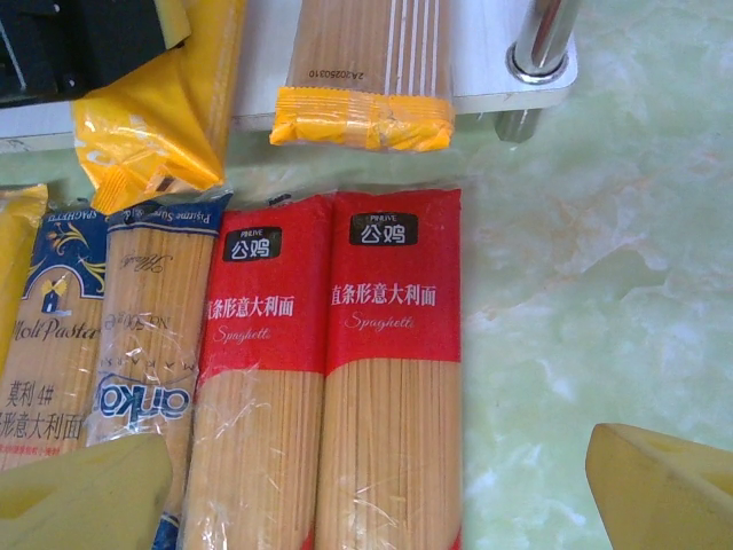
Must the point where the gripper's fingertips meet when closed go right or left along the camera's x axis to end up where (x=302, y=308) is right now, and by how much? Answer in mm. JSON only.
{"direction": "left", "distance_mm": 39}

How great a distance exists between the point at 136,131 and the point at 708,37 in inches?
13.98

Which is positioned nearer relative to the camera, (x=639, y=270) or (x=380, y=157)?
(x=639, y=270)

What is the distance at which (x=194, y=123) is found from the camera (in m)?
0.20

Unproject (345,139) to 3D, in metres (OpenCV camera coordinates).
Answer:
(-0.012, -0.067, 0.219)

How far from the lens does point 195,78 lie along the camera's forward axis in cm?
21.0

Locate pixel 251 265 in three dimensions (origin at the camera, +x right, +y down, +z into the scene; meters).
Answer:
(-0.070, -0.006, 0.262)

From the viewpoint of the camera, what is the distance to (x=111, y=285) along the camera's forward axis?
26.7 cm

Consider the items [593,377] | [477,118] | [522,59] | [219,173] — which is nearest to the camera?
[219,173]

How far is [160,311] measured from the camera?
259 mm

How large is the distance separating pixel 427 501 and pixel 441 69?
21.5cm

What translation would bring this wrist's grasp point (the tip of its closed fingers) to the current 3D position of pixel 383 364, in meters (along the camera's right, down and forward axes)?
(0.005, 0.011, 0.147)

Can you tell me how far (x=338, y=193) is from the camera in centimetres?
28.1

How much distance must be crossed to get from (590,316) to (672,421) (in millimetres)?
69

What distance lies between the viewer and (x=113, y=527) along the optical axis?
0.247 ft

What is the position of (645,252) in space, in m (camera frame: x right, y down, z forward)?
(0.165, -0.014, 0.265)

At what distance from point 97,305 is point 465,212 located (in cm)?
23.8

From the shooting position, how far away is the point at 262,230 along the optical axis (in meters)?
0.27

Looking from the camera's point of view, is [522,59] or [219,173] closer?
[219,173]

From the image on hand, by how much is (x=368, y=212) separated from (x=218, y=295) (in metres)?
0.10

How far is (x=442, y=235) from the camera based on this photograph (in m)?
0.26

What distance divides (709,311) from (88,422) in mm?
360

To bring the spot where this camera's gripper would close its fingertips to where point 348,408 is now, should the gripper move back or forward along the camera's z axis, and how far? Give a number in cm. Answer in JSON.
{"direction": "forward", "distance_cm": 14.5}

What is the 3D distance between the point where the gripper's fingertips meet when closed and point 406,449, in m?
0.15

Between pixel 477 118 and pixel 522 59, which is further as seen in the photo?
pixel 477 118

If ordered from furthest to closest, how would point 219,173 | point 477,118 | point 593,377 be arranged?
point 477,118, point 593,377, point 219,173

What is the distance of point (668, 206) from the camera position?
0.27m
